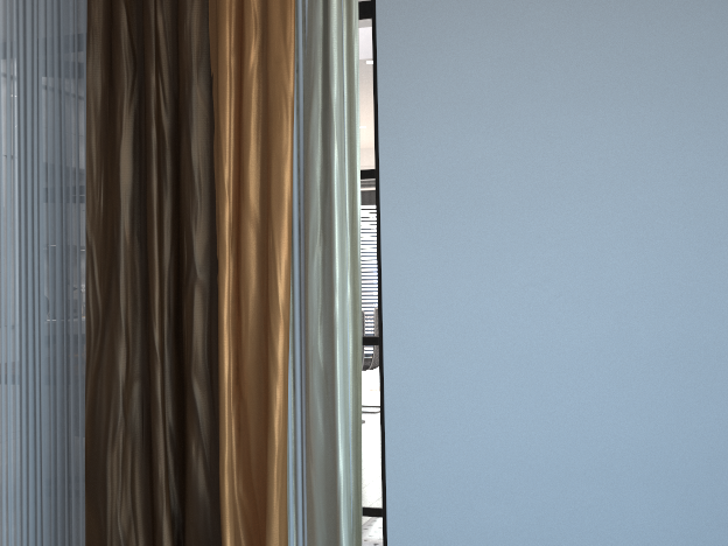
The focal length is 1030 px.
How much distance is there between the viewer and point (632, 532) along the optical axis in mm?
2768

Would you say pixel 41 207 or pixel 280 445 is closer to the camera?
pixel 280 445

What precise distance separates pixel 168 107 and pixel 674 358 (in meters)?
1.59

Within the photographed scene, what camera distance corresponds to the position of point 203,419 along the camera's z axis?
2987 millimetres

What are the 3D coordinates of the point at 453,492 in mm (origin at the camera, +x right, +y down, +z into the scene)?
(245, 608, 2902)

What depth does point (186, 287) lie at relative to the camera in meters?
2.99

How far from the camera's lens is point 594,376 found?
279cm

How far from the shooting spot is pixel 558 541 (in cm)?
282

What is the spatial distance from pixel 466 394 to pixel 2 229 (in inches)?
61.6

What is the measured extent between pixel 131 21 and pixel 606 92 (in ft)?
4.57

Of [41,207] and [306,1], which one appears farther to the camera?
[41,207]

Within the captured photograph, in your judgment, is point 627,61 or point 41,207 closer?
point 627,61

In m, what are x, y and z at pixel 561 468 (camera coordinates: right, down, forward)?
(0.53, 0.52, 2.82)

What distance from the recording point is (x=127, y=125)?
303 centimetres

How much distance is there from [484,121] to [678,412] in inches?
36.2

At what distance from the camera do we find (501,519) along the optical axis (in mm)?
2864

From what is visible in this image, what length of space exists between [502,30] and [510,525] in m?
1.35

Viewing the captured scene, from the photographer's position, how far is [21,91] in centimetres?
324

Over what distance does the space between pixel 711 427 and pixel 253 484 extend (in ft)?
4.07

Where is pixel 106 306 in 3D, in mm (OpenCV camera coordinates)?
(-756, 98, 3001)

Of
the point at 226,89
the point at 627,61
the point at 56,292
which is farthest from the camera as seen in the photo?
the point at 56,292

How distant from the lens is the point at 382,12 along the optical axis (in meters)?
2.96

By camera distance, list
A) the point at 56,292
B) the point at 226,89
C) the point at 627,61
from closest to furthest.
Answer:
the point at 627,61 < the point at 226,89 < the point at 56,292
